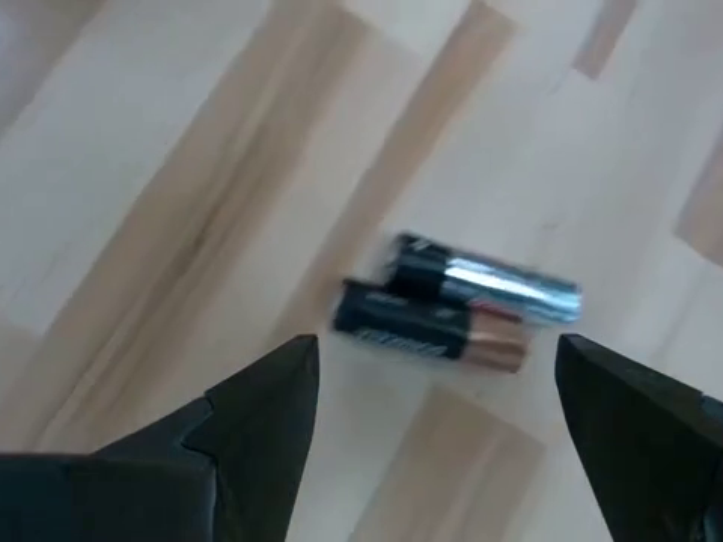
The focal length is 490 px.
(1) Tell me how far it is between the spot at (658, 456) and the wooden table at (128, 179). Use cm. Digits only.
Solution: 12.4
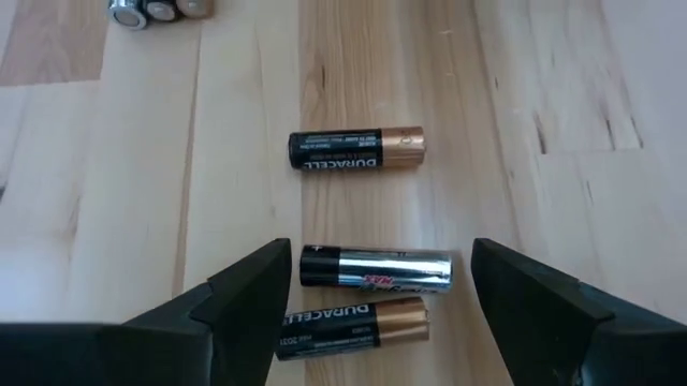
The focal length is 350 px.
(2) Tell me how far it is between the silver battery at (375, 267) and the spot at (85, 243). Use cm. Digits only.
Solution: 11.1
